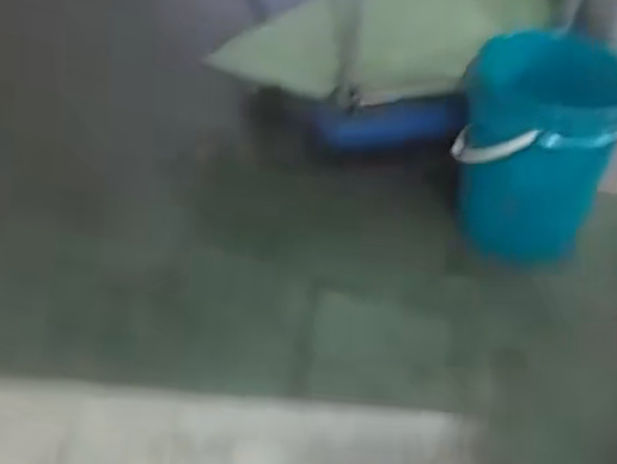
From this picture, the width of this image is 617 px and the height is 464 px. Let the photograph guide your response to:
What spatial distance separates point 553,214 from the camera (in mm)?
1523

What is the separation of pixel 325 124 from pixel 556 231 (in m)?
0.498

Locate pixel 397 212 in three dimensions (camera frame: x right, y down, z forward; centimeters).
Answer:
(17.8, -3.9, 167.2)

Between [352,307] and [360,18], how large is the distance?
0.553m

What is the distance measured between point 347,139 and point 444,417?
2.018 ft

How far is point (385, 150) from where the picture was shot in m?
1.713

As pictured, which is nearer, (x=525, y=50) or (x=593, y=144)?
(x=593, y=144)

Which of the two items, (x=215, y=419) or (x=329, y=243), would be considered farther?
(x=329, y=243)

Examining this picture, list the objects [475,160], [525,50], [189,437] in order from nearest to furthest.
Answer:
1. [189,437]
2. [475,160]
3. [525,50]

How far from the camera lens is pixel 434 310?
5.185 feet

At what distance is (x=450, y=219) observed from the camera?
5.431 feet

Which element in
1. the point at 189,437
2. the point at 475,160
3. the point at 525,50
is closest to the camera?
the point at 189,437

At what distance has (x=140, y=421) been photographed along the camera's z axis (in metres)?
1.348

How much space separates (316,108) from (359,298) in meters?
0.391

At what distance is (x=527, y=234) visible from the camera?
1.561 m

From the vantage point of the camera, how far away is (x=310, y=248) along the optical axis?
1632 mm

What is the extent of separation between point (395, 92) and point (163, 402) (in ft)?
2.462

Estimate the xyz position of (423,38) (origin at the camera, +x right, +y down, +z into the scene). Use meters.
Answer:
(0.225, -0.377, 1.627)

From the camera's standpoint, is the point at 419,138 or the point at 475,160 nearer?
the point at 475,160

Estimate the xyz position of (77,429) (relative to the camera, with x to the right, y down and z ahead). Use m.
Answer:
(-0.361, 0.309, 1.336)

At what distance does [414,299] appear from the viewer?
5.211 feet

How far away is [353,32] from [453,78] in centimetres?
22.0

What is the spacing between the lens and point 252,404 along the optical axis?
4.505 ft
